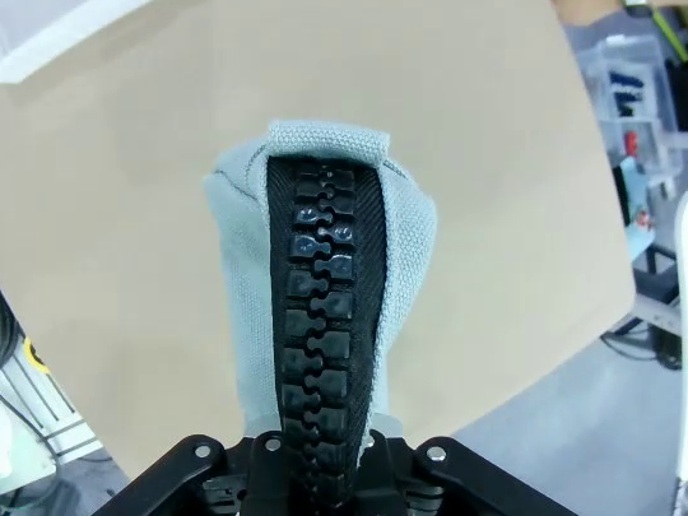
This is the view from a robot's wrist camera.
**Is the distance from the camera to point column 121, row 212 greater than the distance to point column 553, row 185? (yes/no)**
no

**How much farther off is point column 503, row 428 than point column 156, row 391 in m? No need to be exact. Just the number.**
1.26

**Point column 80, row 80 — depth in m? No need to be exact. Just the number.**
0.31

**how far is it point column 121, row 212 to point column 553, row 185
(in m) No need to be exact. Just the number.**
0.40

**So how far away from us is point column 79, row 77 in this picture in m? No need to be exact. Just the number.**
0.31

